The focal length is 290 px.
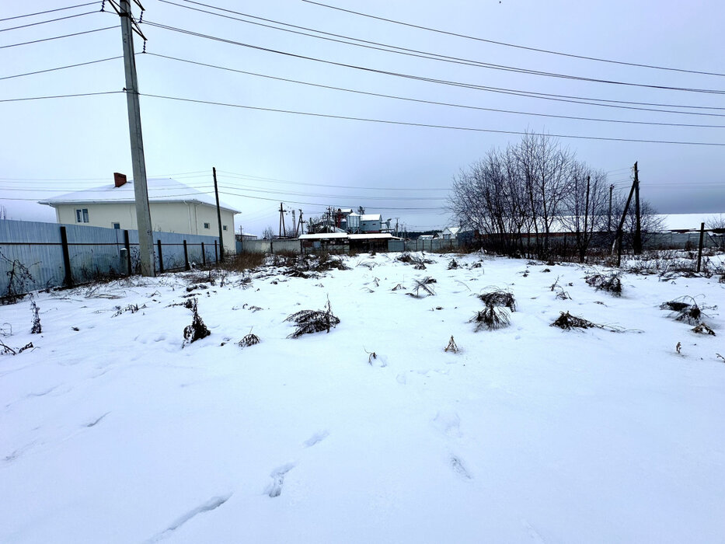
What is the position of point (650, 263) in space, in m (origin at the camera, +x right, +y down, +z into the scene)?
(10.69, -0.33, 10.73)

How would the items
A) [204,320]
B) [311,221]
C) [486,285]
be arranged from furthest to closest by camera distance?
[311,221] > [486,285] > [204,320]

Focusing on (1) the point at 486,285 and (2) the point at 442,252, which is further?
(2) the point at 442,252

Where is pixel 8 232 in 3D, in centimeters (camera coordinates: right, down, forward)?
(-816, -90, 666)

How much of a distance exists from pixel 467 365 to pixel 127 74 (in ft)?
42.8

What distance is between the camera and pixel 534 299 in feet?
16.5

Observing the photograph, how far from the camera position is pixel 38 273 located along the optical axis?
7246 millimetres

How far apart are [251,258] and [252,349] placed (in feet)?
47.4

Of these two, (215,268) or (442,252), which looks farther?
(442,252)

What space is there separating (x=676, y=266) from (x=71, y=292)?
54.6ft

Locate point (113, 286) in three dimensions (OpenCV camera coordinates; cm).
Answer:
(-665, 38, 773)

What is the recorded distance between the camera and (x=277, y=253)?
73.1ft

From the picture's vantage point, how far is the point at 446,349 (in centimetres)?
300

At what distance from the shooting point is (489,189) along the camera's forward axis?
48.2 feet

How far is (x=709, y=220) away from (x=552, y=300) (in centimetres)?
5685

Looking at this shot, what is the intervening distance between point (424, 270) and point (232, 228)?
23.5m

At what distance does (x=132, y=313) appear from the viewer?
4.99 meters

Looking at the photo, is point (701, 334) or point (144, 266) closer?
point (701, 334)

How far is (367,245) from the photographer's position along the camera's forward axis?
131 feet

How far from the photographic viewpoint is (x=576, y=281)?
21.5 ft

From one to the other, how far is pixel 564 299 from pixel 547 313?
1.09 m

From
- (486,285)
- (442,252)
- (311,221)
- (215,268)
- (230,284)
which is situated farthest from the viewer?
(311,221)

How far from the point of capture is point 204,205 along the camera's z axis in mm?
23516
